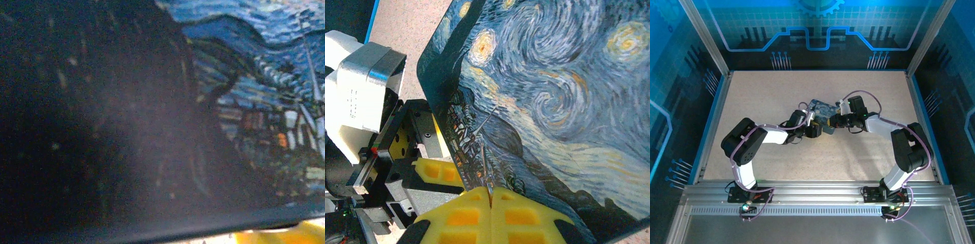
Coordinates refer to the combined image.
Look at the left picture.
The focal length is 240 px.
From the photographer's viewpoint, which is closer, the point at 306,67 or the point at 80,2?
the point at 80,2

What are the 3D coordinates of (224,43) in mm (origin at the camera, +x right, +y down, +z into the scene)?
(10, -13, 41)

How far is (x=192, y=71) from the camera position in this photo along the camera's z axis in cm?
3.7

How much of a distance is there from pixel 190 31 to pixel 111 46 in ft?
0.04

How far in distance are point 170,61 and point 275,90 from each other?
0.02m

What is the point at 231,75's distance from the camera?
0.04 meters

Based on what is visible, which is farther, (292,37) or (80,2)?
(292,37)

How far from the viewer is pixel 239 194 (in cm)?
3.5

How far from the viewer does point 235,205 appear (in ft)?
0.11

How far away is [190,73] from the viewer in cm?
3.6

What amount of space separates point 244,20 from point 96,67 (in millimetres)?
30

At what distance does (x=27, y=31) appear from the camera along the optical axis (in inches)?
1.12

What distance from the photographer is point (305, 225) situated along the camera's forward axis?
68 millimetres

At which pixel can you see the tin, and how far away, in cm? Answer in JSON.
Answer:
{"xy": [267, 72], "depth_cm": 4.4}

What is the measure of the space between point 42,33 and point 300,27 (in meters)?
0.05

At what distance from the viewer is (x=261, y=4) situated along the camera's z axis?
0.05 metres

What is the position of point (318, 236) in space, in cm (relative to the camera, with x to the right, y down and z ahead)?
(4.3, 3.2, 6.5)
